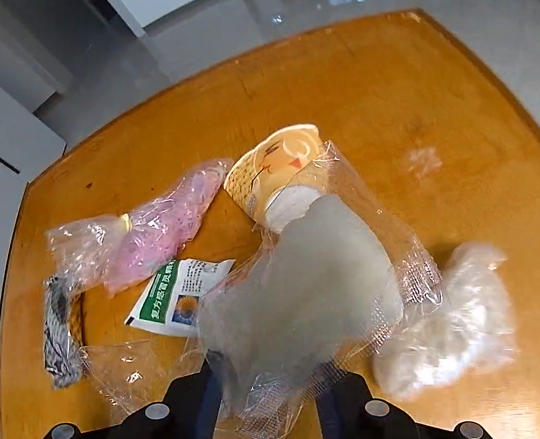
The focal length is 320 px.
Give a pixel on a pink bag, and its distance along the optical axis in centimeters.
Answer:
[163,226], 24.4 centimeters

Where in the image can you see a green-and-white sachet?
(179,296)

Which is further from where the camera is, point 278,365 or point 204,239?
point 204,239

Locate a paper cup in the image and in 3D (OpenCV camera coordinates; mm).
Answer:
(283,169), at (10, -37, 232)

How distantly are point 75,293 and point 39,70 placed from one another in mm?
2641

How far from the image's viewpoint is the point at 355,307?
9.4 cm

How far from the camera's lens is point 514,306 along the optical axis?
165mm

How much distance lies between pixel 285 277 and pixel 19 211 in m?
0.608

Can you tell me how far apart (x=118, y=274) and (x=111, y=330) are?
58 mm

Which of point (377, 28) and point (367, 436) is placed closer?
point (367, 436)

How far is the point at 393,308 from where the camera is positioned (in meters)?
0.093

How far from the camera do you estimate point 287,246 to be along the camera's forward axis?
11.0 cm

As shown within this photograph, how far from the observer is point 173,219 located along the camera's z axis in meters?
0.248

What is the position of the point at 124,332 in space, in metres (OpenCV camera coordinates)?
(-0.133, 0.099, 0.259)

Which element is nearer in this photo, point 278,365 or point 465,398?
point 278,365

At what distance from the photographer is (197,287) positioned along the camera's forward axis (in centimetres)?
23.9

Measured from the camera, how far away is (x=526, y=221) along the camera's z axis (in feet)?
0.615

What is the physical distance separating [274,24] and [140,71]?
78.3 cm

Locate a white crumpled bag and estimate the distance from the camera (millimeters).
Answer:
(450, 320), 143 millimeters

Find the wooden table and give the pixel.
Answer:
(502, 137)

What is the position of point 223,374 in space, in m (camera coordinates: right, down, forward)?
(-0.016, 0.052, 0.099)

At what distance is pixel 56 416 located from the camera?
0.239 meters
